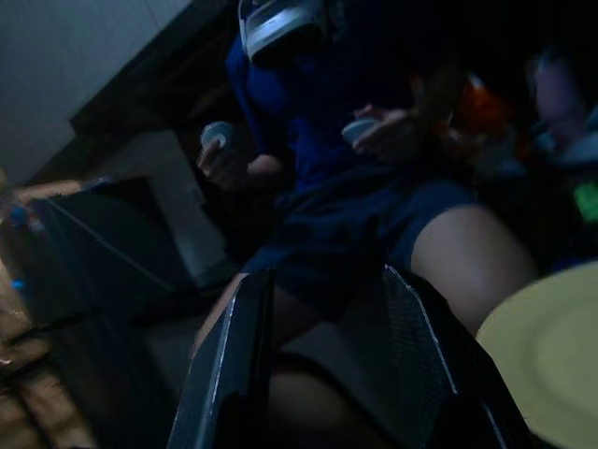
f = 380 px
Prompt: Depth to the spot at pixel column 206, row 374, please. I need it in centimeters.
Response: I'd estimate 6.9 centimeters.

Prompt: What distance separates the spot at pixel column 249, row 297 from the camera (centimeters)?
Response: I'd say 8.5 centimeters.

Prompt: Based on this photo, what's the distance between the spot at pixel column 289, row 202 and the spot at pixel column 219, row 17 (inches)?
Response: 18.1 inches or so.

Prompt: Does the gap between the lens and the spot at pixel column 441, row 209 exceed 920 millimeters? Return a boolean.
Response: False

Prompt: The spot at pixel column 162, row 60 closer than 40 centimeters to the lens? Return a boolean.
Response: False

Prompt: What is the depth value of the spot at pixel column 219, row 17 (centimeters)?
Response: Approximately 86.0 centimeters.

